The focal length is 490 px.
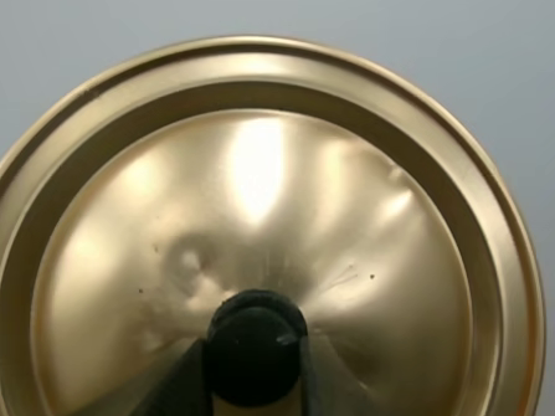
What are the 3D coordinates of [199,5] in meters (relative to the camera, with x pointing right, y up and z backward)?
(-0.046, 0.119, -0.293)

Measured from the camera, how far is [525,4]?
27.5 cm

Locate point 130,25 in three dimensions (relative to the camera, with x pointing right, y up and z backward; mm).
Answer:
(-87, 109, -299)

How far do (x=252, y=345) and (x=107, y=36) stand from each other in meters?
0.249

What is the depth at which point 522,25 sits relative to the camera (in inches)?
10.94

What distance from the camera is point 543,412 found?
1.119ft

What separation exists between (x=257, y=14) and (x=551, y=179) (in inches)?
8.27

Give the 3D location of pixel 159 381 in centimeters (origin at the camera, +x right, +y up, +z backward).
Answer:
(-2.3, -3.4, -9.4)

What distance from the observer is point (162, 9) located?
29.6cm

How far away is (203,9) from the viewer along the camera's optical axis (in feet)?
0.963

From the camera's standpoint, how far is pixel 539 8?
0.276 meters

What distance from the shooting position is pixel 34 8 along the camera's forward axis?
297mm

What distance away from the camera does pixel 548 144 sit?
0.295 metres

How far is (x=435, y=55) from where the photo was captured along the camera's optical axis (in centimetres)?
28.2
